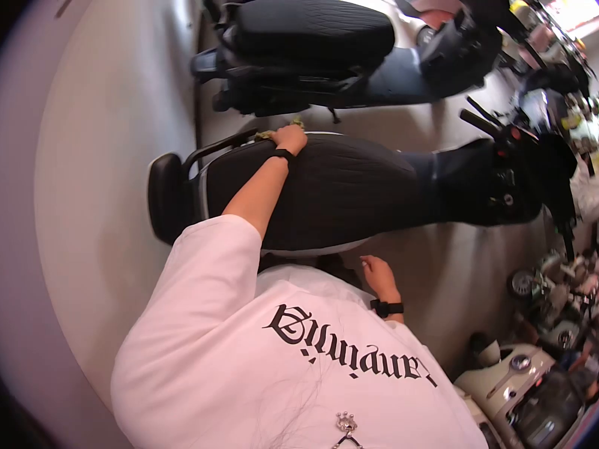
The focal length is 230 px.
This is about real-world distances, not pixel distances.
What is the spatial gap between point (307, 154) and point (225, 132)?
1052mm

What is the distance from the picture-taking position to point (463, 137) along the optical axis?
1344 millimetres

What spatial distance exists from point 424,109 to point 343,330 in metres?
1.67

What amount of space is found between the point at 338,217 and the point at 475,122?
50.6cm

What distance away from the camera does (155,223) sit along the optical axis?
384 millimetres

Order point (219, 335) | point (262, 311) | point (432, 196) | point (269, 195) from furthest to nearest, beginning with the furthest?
1. point (432, 196)
2. point (269, 195)
3. point (262, 311)
4. point (219, 335)

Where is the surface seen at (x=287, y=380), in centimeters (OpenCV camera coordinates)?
(-1.2, 13.0, 16.1)

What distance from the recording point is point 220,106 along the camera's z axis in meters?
1.06

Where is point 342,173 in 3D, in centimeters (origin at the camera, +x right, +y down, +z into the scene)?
(12.3, -14.7, 65.0)

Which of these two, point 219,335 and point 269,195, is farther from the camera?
point 269,195

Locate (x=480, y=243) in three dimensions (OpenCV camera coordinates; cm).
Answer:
(146.2, 17.9, 144.1)

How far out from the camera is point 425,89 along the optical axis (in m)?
1.12

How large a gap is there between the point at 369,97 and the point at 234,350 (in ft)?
3.81

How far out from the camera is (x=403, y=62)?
981mm

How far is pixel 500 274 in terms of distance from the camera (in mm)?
1411

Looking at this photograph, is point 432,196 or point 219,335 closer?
point 219,335

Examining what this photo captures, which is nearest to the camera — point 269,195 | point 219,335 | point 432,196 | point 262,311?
point 219,335

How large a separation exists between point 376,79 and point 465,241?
4.398 ft

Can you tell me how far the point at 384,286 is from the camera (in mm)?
491

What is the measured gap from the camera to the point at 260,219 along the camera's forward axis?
368 millimetres

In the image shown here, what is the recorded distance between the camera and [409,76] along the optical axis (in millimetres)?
1008

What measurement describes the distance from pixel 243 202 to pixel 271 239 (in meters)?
0.36
